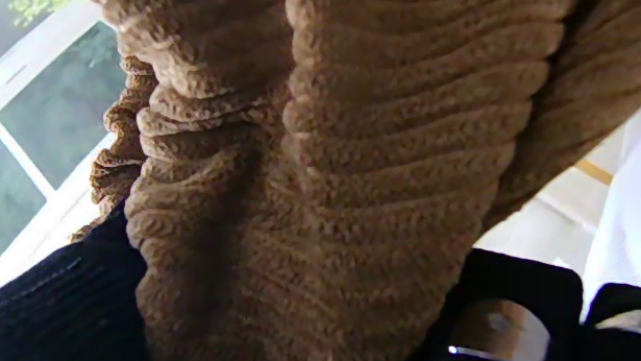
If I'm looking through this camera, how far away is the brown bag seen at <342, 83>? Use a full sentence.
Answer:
The brown bag seen at <342, 83> has a depth from the camera of 78 mm.
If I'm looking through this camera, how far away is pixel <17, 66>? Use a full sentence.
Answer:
Pixel <17, 66> has a depth from the camera of 780 mm.
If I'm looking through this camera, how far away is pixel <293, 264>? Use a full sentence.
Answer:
Pixel <293, 264> has a depth from the camera of 86 mm.
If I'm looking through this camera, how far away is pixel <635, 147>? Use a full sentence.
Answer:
Pixel <635, 147> has a depth from the camera of 461 mm.
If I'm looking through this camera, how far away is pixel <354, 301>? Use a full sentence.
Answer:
Pixel <354, 301> has a depth from the camera of 85 mm.
